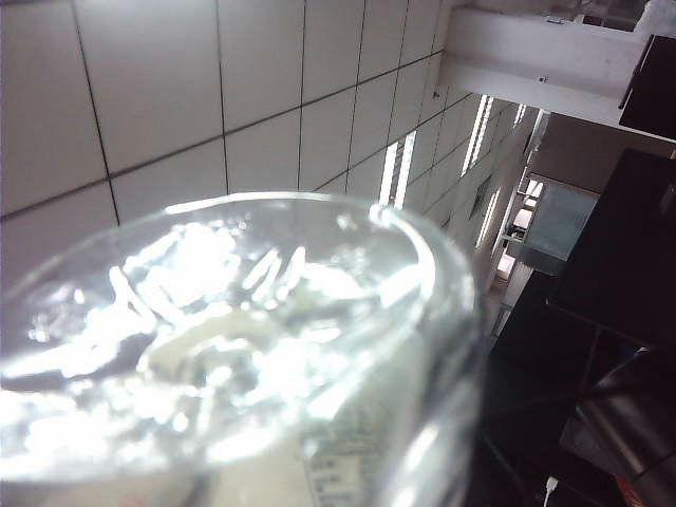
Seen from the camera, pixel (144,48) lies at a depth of 1.6 m.
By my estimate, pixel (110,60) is 1.5 m from the camera.
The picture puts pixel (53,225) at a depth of 1.6 m.
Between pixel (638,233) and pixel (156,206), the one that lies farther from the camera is pixel (156,206).
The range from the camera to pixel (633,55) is 3.0 m.
